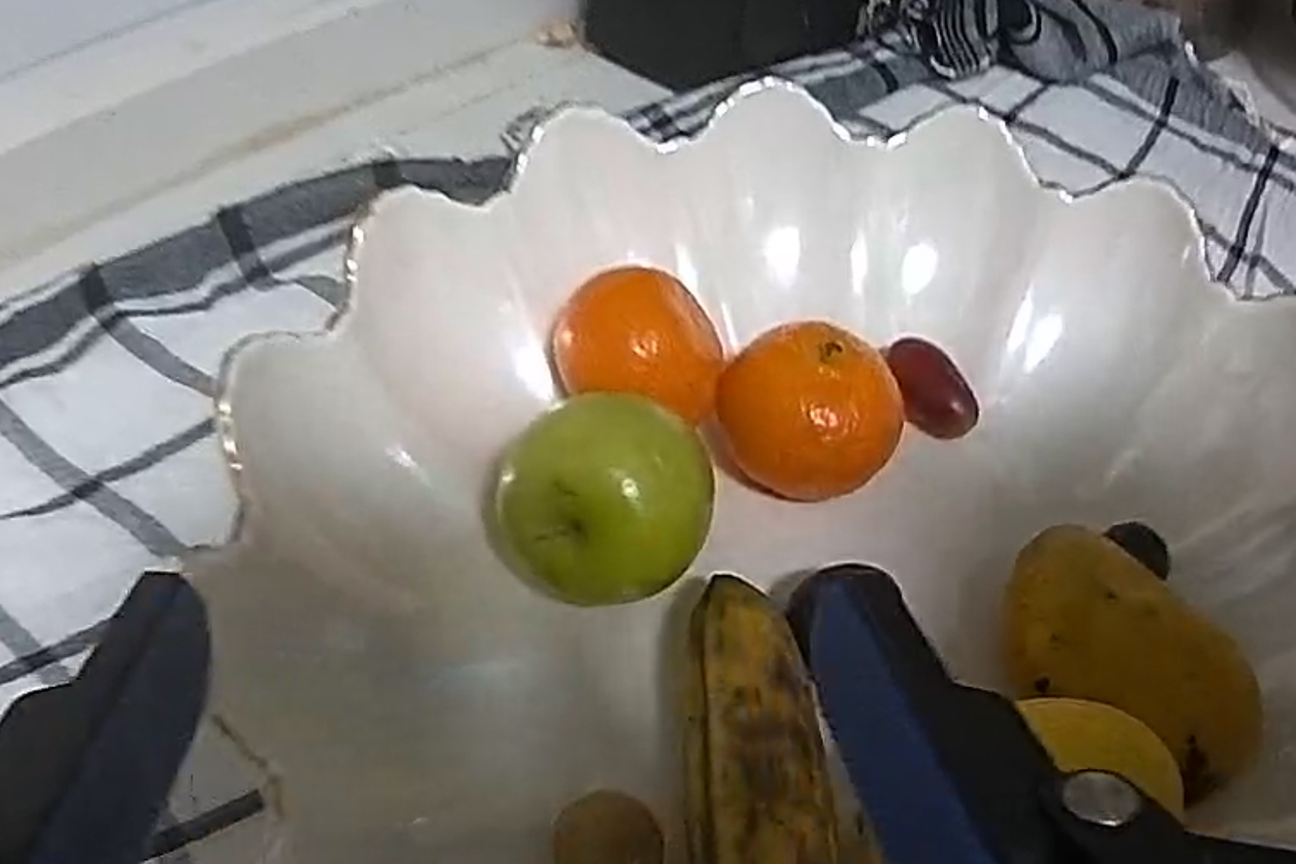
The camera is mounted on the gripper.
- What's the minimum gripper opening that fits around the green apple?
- 4.7cm
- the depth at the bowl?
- 21.4cm
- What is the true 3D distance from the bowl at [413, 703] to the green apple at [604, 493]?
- 6.1cm
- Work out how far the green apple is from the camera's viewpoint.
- 22.2cm
